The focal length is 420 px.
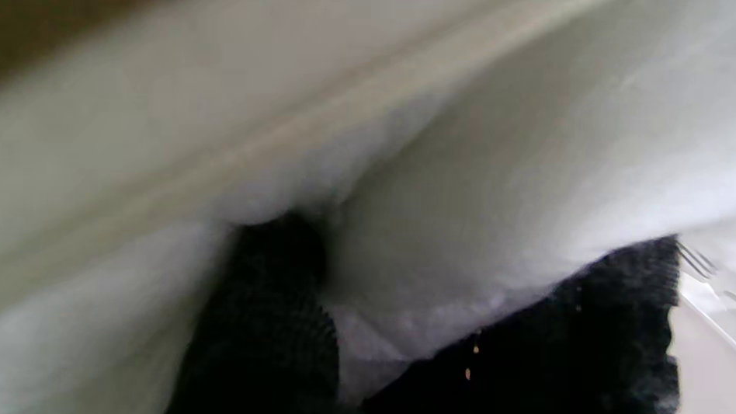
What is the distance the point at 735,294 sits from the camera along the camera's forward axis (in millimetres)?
396

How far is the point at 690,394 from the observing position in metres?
0.39

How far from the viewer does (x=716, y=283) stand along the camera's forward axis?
40.5cm

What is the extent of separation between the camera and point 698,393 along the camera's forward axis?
392 millimetres

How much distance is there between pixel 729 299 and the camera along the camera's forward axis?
39.8 centimetres
